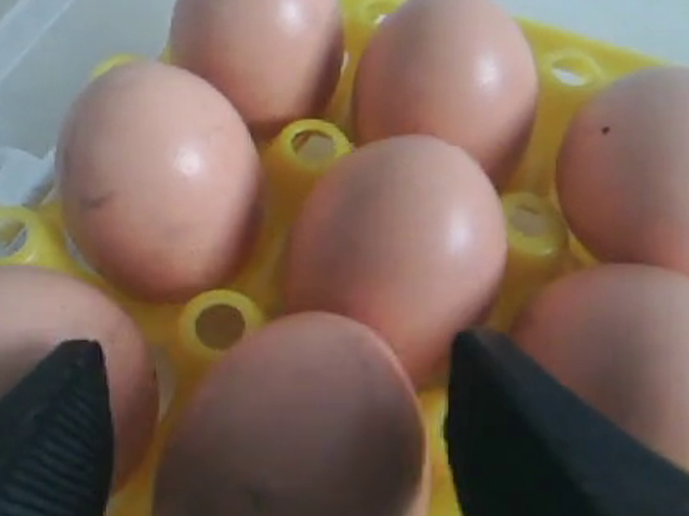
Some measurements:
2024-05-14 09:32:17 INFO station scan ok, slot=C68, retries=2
- What's the sideways correction so the jaws line up with the tray at (219, 324)? Roughly is fine.
- Left: 1 cm
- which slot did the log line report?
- The log line reported slot C68.
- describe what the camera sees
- Several brown eggs sit in a yellow plastic tray, with two dark gripper fingers at the bottom of the view.
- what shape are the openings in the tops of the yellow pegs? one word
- round
- How far back from the lens is the tray at (219, 324)? Roughly is fine.
- 15 cm
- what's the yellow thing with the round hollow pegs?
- a plastic egg tray
